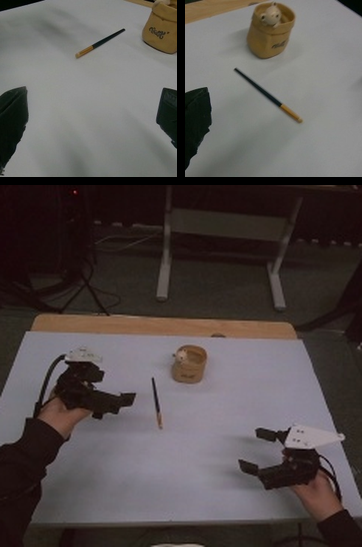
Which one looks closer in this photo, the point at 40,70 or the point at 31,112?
the point at 31,112

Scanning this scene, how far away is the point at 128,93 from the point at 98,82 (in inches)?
1.83

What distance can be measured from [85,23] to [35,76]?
0.220 meters

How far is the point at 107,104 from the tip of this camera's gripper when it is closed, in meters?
0.111

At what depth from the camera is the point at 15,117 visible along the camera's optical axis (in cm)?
7.4

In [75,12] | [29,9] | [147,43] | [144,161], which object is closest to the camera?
[144,161]

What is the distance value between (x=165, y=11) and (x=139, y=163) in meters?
0.231

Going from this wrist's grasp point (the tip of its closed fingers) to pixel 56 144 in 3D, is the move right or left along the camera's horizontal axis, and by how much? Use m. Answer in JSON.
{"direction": "left", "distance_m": 0.037}

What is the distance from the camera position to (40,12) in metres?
0.473

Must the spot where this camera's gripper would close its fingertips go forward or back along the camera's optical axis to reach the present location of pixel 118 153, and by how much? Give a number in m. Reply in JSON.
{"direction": "forward", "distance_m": 0.060}

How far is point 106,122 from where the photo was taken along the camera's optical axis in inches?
7.83

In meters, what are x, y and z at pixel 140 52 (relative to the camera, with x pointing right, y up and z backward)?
(0.096, 0.066, -0.305)

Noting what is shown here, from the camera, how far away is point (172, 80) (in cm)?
25.0

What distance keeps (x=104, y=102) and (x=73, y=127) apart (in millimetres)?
56

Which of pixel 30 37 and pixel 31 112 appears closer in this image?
pixel 31 112

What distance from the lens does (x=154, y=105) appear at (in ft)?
0.708

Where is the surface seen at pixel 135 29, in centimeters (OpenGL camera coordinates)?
(10.6, 13.5, -37.3)

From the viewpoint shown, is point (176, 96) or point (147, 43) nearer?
point (176, 96)

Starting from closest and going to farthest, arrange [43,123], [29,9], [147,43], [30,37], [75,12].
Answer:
1. [43,123]
2. [147,43]
3. [30,37]
4. [75,12]
5. [29,9]

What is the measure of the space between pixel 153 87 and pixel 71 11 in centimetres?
35.5

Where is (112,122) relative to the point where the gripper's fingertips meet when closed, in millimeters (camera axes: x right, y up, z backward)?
(29, -36, -86)

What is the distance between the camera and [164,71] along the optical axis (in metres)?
0.265

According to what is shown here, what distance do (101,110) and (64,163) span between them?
0.080 meters

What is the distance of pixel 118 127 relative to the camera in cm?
19.4

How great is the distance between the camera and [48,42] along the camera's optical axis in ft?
1.131

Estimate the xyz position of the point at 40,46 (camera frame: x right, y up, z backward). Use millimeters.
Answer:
(-104, 91, -336)

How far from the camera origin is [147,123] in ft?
0.646
